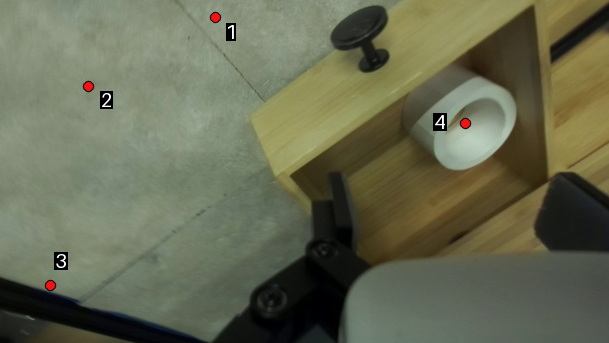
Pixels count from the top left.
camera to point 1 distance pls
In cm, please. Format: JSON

{"answer_cm": 26.0}

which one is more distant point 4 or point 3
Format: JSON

{"answer": "point 3"}

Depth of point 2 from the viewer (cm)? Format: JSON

{"answer_cm": 25.9}

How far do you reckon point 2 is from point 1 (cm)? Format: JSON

{"answer_cm": 10.6}

